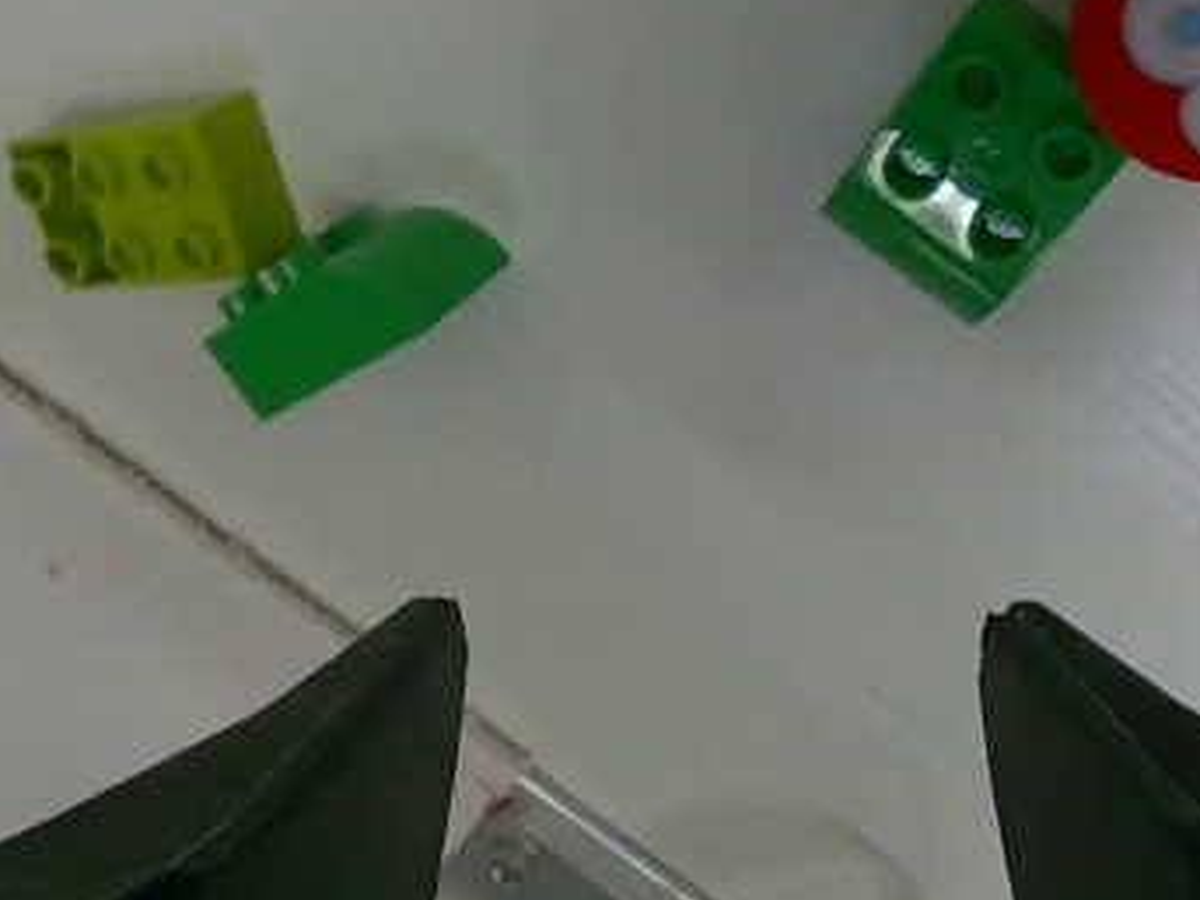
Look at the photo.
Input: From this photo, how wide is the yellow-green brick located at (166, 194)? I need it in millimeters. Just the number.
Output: 34
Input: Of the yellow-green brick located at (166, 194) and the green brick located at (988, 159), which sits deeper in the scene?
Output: yellow-green brick
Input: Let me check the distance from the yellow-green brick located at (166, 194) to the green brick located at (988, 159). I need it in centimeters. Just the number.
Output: 15
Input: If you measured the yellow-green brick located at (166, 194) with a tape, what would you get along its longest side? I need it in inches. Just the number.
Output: 2
